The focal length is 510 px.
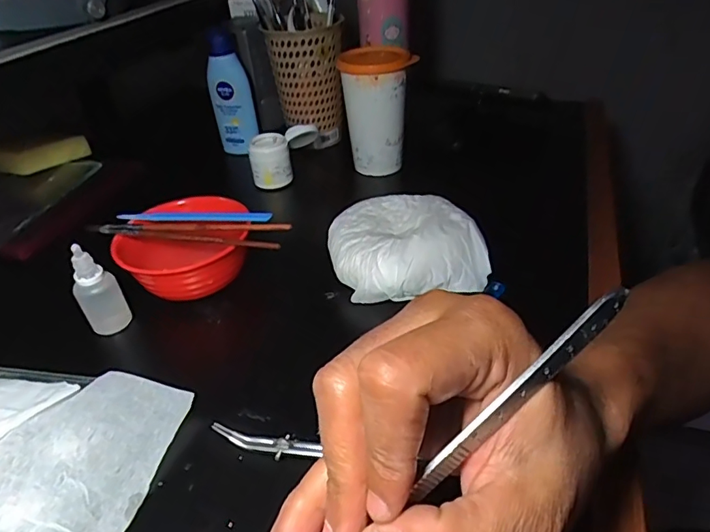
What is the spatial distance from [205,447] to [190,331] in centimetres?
12.4

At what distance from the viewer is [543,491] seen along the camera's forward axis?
0.157m

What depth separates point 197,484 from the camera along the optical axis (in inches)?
11.47

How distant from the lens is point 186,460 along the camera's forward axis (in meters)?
0.303

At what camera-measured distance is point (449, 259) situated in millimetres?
395

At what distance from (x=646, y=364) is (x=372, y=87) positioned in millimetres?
379

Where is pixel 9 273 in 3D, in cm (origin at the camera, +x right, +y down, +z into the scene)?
(-32.9, 0.7, 48.2)

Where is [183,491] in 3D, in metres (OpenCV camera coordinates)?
(-0.098, 0.129, 0.289)

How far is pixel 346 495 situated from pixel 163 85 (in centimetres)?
70.0

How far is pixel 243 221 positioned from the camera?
16.48 inches

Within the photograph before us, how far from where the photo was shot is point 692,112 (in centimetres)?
81.1

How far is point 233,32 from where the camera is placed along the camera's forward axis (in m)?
0.615

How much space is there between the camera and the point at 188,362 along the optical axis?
0.404 metres

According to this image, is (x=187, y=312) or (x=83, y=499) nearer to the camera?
(x=83, y=499)

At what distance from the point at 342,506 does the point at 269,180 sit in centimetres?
44.9

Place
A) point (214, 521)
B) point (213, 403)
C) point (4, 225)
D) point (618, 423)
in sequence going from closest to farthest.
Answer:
point (618, 423) → point (214, 521) → point (213, 403) → point (4, 225)

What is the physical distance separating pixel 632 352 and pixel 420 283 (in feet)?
0.576

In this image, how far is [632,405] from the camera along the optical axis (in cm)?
21.3

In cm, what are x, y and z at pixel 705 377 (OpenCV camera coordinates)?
(18.3, 5.8, 26.4)

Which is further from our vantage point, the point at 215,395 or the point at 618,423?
the point at 215,395

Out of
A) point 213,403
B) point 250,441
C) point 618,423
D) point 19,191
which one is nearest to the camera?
point 618,423

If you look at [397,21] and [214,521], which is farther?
[397,21]

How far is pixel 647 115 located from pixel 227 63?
0.660 m
